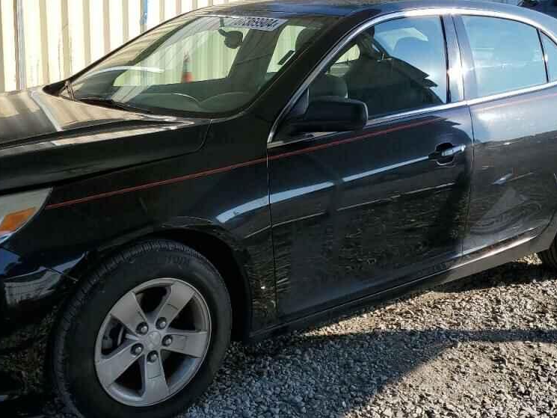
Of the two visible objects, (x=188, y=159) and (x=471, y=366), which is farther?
(x=471, y=366)

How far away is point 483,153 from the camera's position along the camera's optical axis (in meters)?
3.79

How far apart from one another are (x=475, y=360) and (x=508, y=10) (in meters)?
1.91

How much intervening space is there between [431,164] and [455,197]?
24 centimetres

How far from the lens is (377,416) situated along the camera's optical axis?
3.11 m

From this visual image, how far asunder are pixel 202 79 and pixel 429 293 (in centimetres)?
183

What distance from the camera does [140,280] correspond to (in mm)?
2710

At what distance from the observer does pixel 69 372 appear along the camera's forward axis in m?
2.60

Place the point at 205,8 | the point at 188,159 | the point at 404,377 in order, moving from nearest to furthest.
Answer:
the point at 188,159 → the point at 404,377 → the point at 205,8

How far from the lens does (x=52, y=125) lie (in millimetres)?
3114

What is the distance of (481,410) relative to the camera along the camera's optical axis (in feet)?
10.6

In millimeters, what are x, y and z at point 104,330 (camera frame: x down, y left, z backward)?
(428, 612, -2677)

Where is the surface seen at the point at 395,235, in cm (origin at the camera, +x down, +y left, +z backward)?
(12, -52, -350)

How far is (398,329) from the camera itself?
155 inches

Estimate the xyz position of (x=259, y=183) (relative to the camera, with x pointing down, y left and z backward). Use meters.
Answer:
(-0.10, 0.07, -3.02)

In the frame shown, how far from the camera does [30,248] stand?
2.50 m

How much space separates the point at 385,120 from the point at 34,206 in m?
1.62

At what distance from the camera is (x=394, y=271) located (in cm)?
357

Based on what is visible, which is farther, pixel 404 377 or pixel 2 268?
pixel 404 377

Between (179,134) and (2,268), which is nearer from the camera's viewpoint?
(2,268)

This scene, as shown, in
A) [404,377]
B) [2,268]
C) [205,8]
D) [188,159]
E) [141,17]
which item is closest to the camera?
[2,268]

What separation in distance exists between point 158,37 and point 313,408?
2.19 meters

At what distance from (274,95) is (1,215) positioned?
123cm
